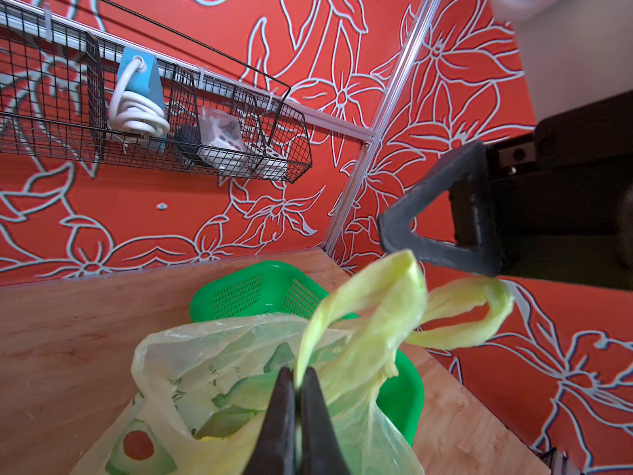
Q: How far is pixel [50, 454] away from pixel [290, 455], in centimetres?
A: 41.3 centimetres or so.
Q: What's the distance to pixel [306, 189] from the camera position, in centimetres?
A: The camera is 79.2 centimetres from pixel [306, 189].
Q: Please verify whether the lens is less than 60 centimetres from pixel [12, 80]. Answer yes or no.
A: yes
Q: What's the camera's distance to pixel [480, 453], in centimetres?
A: 51.0 centimetres, roughly.
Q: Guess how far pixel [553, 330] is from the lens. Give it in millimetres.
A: 581 millimetres.
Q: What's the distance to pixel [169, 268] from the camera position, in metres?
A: 0.587 metres from the camera.
